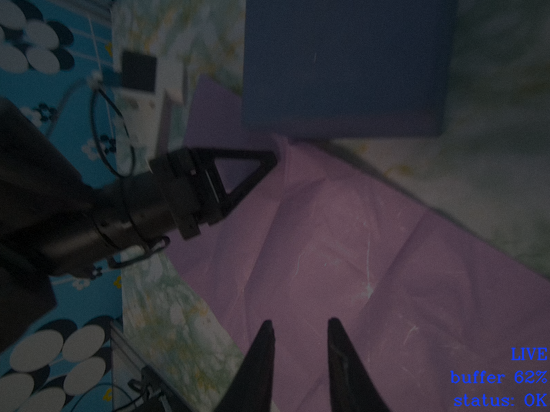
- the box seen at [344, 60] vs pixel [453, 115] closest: the box seen at [344, 60]
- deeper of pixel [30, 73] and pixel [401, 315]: pixel [30, 73]
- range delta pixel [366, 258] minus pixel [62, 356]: -415 millimeters
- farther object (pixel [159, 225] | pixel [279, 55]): pixel [159, 225]
